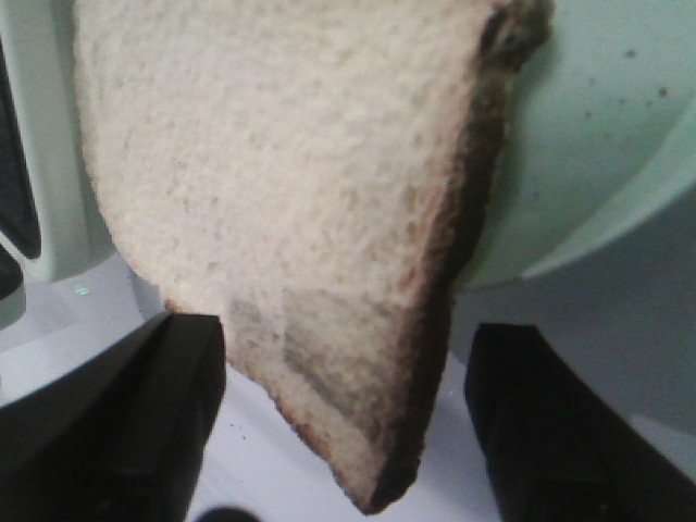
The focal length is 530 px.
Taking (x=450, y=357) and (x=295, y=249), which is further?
(x=450, y=357)

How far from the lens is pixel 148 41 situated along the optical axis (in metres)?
0.139

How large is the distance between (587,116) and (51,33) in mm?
153

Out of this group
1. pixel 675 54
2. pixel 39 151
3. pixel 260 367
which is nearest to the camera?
pixel 675 54

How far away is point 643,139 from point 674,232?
2.1 cm

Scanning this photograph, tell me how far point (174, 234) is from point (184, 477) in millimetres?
81

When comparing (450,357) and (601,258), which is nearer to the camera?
(601,258)

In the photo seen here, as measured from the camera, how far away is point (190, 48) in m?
0.128

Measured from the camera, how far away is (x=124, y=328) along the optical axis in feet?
1.093

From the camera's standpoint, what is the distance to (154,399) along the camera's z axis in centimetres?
8.6

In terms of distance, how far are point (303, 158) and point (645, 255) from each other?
0.072m

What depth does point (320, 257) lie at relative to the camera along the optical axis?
111 mm

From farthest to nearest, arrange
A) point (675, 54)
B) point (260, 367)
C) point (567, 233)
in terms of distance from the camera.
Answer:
point (260, 367) → point (567, 233) → point (675, 54)

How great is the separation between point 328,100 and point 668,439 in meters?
0.103

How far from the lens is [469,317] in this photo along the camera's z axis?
145mm

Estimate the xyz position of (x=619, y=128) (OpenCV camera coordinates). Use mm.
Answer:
(50, -20, 99)

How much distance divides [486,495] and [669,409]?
6.4 cm

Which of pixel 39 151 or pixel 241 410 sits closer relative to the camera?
pixel 39 151

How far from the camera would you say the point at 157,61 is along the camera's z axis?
0.138m

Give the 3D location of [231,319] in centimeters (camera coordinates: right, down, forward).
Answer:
(-3.1, 2.2, 14.2)

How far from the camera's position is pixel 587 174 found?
106 mm

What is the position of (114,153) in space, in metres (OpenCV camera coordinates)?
(-0.073, -0.026, 0.167)

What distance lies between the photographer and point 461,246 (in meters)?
0.094
